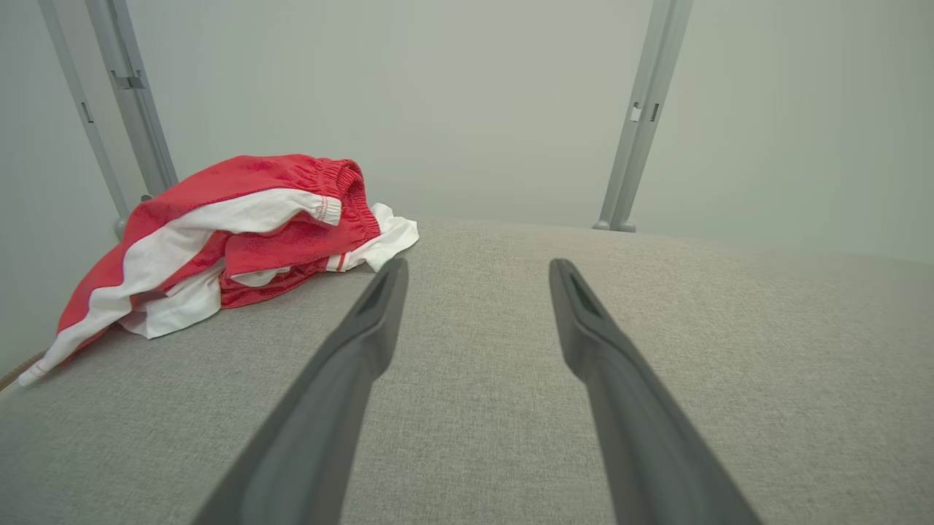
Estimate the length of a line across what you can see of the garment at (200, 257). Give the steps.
True span ≈ 10.9 cm
Opposite edges: (177, 184), (218, 310)
Span in pixels = √((218 − 177)² + (310 − 184)²) = 133 px
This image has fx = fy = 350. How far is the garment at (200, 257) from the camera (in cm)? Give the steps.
Depth = focal length × true span ÷ span in pixels = 350 × 10.9 ÷ 133 = 28.7 cm
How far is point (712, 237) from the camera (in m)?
0.794
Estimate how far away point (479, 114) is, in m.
0.677
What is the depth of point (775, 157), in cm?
70.4
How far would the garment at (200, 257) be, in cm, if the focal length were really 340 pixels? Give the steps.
Depth = focal length × true span ÷ span in pixels = 340 × 10.9 ÷ 133 = 27.9 cm
